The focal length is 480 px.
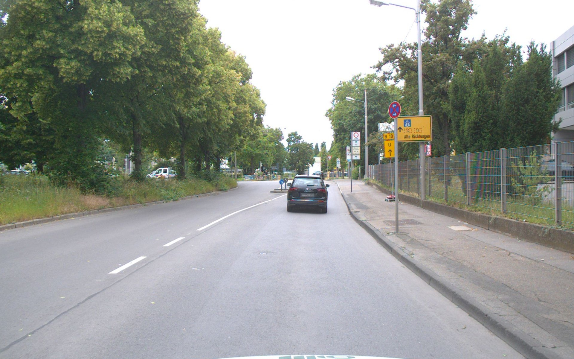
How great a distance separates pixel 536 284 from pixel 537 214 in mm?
4292

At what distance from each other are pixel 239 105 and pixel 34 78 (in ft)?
71.3

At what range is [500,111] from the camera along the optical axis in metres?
15.0

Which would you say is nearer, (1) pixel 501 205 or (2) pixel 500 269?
(2) pixel 500 269

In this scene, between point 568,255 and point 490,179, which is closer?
point 568,255

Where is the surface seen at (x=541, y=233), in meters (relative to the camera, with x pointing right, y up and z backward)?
(4.95, -1.08, -9.58)

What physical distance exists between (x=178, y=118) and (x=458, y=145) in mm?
23731

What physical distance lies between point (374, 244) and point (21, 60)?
14.8m

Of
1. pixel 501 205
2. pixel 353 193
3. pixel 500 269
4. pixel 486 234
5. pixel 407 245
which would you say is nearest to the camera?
pixel 500 269

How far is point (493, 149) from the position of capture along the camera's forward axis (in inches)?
576

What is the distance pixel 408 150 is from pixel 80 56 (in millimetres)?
21257

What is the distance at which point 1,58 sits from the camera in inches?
716

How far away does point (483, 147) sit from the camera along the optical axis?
14620 millimetres

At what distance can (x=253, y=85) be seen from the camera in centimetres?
4806

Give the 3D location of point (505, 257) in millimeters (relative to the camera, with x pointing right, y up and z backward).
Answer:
(3573, -1290, -8055)

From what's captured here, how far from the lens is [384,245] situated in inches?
443

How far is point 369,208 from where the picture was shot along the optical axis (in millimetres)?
21904

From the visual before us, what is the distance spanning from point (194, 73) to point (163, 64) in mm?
1566

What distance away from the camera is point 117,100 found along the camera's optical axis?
2386 centimetres

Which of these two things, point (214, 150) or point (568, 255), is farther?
point (214, 150)

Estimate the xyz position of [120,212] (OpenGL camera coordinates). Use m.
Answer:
(-7.07, -1.40, -19.93)

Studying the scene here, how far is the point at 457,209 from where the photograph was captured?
14864mm

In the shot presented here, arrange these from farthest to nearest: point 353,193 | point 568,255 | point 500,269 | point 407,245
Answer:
point 353,193 > point 407,245 > point 568,255 > point 500,269
